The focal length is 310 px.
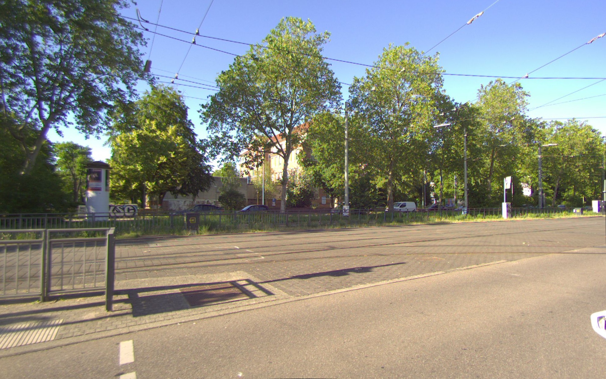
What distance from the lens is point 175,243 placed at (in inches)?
382

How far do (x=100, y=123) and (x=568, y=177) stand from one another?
7105cm

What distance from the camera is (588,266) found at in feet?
22.2

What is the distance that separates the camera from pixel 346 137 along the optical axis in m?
31.9

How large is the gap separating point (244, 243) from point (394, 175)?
46.1 meters

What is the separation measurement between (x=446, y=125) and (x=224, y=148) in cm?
2496

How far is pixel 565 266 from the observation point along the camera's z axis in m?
6.69

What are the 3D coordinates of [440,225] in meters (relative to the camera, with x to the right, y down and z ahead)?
(7.38, 1.77, 16.94)

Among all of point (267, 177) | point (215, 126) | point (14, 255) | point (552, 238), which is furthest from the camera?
point (267, 177)

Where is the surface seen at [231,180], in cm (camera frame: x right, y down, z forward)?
(-1277, -186, 5397)

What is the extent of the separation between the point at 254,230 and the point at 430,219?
12.5 m

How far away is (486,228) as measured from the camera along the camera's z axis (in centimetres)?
1489

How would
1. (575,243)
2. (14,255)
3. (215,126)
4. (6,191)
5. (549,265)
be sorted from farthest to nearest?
1. (215,126)
2. (6,191)
3. (575,243)
4. (14,255)
5. (549,265)

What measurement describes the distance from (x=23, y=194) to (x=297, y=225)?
50.1 ft

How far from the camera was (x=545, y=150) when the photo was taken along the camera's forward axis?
182 feet

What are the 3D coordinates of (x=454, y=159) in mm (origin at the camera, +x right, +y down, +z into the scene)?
(21066, -4402, 43794)

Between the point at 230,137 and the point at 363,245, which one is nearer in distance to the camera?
the point at 363,245

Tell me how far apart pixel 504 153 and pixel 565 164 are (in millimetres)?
20306

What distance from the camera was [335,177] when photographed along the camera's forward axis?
166 feet

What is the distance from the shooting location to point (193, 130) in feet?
152

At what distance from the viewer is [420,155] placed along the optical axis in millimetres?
38440

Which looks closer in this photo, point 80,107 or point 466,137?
point 80,107

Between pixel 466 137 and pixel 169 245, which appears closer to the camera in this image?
pixel 169 245
